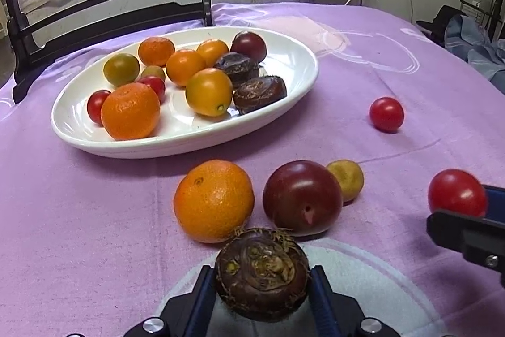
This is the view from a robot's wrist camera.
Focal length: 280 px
* **the brown wrinkled fruit located at [261, 270] width:** 39mm
* **viewer distance to the white plate:** 148mm
* **the red tomato located at [455, 191] range from camera:** 102mm
